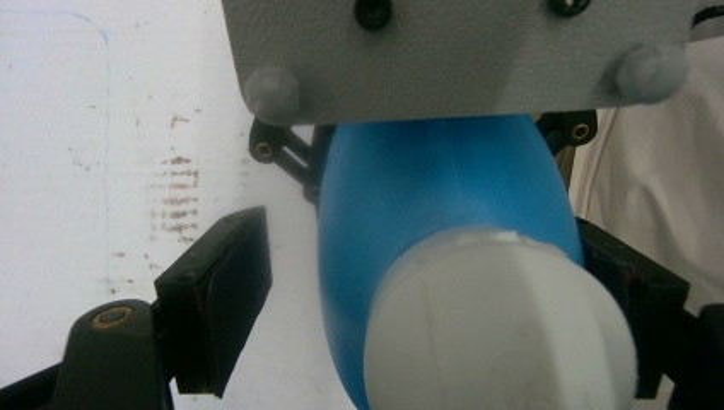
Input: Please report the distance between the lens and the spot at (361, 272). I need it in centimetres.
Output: 6.7
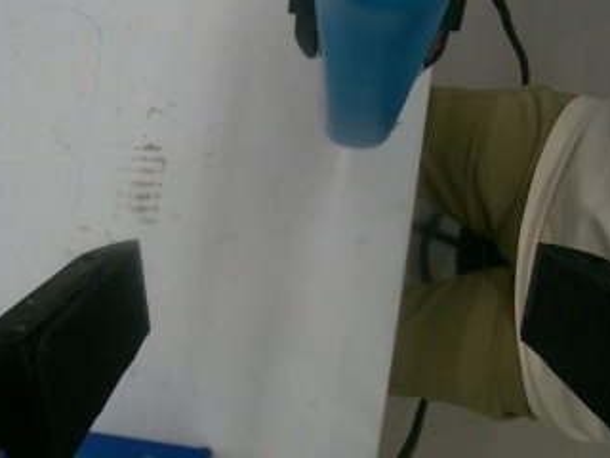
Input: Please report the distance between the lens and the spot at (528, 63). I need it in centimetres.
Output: 106.0
